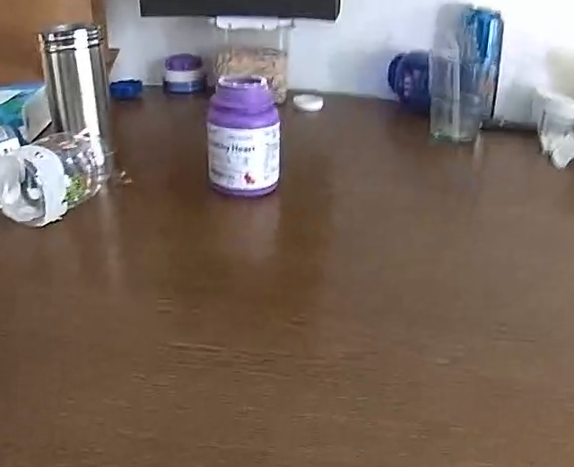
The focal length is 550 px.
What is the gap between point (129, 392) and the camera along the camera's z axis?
0.906ft

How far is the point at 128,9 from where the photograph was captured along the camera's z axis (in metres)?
0.769

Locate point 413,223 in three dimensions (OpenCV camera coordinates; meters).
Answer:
(0.108, -0.011, 0.467)

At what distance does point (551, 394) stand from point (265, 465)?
0.182m

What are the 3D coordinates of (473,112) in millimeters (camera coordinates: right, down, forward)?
(235, -154, 653)

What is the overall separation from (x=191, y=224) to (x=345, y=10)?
482mm

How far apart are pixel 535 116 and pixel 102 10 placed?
642 mm

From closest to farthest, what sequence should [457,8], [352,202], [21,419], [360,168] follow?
[21,419] < [352,202] < [360,168] < [457,8]

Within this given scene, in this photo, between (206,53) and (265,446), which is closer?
(265,446)

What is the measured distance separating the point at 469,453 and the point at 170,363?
0.172 meters

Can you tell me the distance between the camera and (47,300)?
343mm

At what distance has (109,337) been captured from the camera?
315mm

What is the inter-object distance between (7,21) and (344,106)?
0.515 meters

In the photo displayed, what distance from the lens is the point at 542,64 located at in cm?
75.4

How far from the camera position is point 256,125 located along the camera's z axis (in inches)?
17.77

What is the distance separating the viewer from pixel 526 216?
0.502 metres

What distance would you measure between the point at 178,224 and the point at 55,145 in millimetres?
122

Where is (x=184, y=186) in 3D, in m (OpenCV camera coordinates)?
(-0.092, -0.044, 0.502)

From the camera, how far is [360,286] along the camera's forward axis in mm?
376

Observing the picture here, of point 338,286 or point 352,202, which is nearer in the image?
point 338,286

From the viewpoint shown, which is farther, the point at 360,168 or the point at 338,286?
the point at 360,168

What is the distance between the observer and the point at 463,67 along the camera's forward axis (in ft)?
2.156

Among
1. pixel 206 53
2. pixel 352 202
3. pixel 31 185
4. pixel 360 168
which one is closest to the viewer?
pixel 31 185
